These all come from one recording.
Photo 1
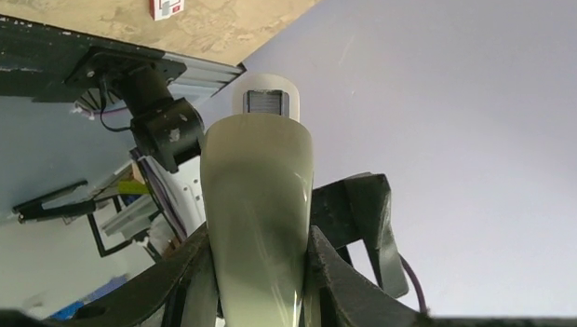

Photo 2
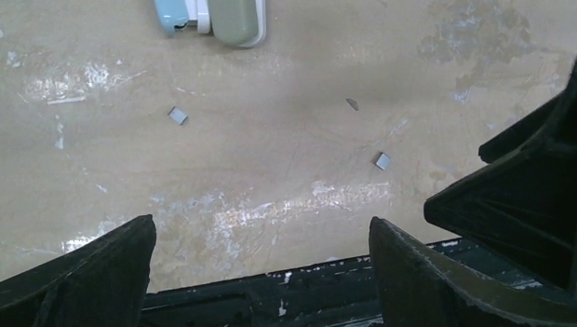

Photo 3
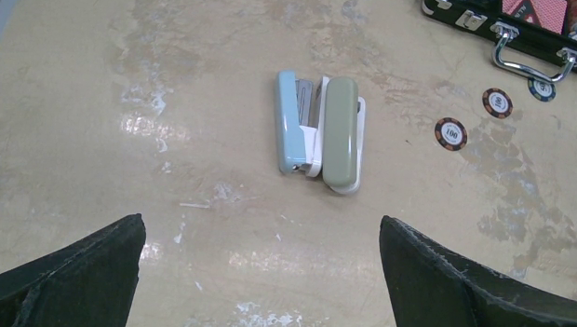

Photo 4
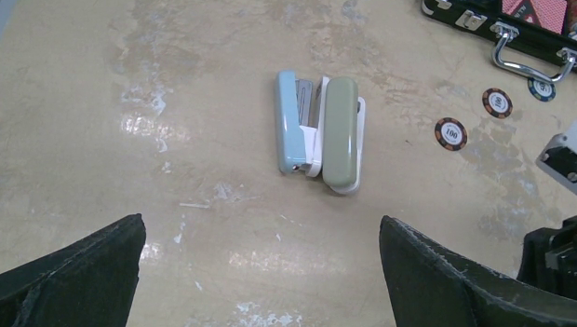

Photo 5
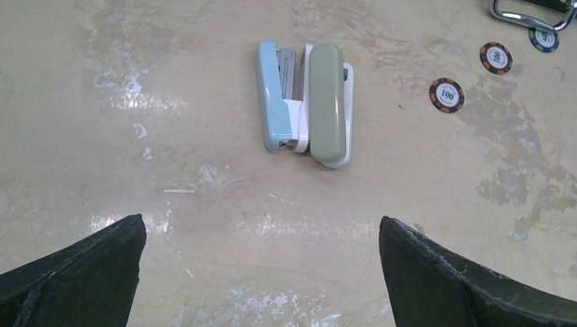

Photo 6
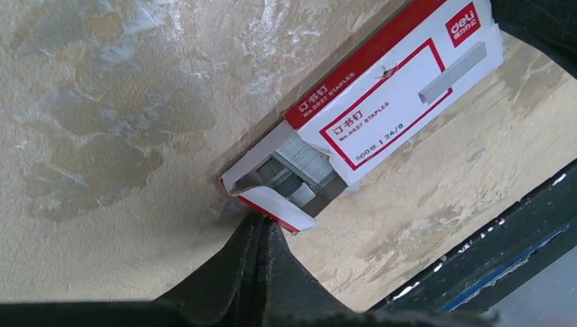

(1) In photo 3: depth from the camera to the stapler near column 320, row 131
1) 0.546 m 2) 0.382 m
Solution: 2)
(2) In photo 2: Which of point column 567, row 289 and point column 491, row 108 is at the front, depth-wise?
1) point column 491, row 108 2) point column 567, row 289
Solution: 2)
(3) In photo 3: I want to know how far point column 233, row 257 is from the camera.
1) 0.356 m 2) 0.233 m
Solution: 1)
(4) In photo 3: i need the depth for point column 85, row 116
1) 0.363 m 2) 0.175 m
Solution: 1)
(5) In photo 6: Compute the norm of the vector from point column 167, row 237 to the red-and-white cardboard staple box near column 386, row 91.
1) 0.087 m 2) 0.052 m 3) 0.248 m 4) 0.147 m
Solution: 1)
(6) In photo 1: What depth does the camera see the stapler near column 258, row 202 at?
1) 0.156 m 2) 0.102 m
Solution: 2)
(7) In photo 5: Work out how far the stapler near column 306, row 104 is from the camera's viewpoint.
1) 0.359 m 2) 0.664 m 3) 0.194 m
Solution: 1)
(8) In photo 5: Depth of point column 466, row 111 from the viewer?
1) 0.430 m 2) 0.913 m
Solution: 1)
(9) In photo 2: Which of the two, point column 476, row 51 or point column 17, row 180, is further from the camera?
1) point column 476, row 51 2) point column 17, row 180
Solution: 1)
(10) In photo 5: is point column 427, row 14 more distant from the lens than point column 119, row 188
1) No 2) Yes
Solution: 2)
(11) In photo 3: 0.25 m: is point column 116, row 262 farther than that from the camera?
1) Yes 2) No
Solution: 2)
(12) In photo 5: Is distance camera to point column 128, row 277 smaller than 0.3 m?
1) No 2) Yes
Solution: 2)
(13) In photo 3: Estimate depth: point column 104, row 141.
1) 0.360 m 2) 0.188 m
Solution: 1)
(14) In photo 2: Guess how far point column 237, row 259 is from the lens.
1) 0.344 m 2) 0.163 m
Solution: 1)
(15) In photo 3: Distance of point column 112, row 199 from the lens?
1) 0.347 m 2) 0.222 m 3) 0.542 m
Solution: 1)
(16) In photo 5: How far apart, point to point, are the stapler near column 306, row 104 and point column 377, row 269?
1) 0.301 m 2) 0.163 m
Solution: 2)
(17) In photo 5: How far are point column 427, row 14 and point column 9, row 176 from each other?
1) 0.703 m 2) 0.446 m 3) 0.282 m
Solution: 2)
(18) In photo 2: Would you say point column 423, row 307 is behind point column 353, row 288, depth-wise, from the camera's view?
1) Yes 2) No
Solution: 2)
